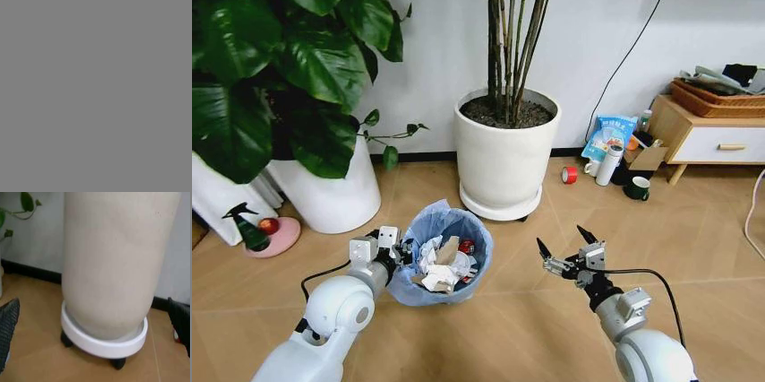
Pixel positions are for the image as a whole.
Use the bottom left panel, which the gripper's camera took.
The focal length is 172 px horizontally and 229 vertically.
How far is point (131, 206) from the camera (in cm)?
46.1
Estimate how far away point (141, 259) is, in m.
0.518
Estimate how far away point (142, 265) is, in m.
0.527
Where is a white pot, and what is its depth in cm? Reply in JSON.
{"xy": [113, 259], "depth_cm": 51.3}
